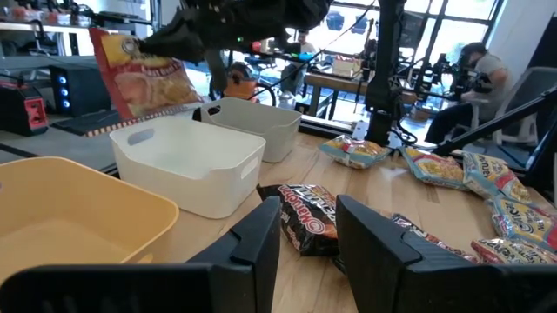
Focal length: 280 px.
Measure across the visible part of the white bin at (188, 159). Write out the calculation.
True size ~ 21.0 cm
Edge pixels: (112, 145), (256, 183)
Apparent size = sqrt((256 - 112)**2 + (183 - 145)**2) = 149 px
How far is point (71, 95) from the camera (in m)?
2.553
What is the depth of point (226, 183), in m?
0.357
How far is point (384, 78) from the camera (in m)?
0.659
